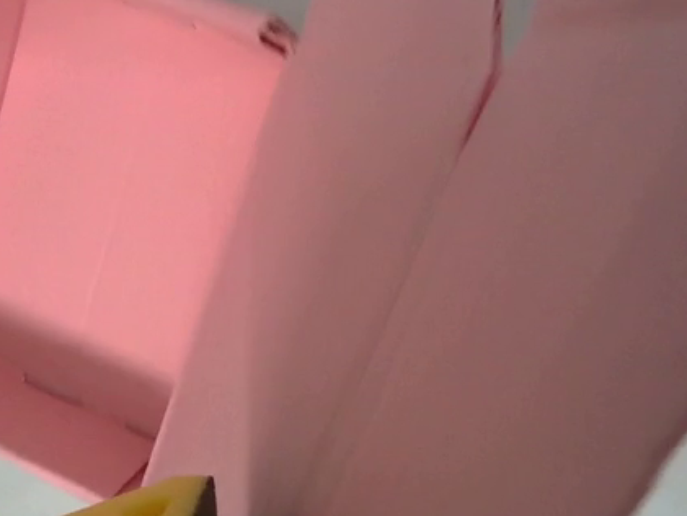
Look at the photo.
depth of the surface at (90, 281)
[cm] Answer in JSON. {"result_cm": 22.2}
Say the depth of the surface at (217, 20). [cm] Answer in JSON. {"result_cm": 16.5}
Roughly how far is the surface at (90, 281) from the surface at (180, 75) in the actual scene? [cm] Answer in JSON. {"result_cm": 7.9}
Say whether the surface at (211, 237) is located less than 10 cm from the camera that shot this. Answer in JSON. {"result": false}
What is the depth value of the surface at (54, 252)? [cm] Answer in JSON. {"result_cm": 22.3}
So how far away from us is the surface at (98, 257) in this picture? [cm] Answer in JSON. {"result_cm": 22.1}
